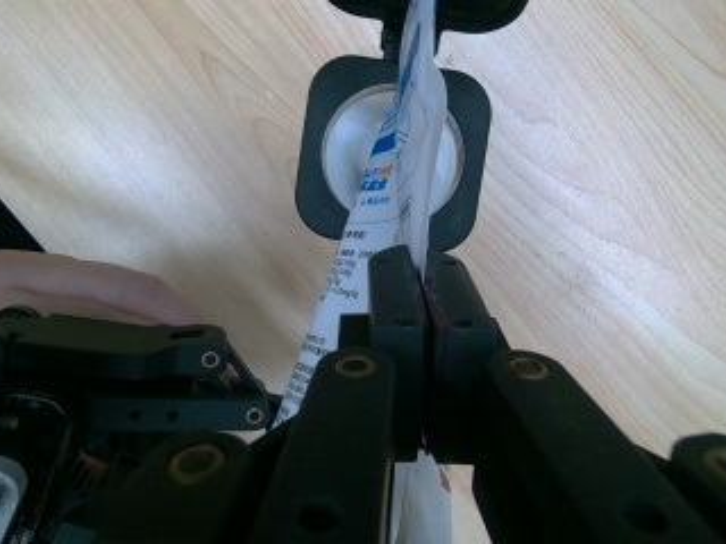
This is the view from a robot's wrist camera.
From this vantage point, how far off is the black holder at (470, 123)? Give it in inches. 7.6
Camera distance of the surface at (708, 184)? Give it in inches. 10.8
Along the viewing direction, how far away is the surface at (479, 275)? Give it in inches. 11.0
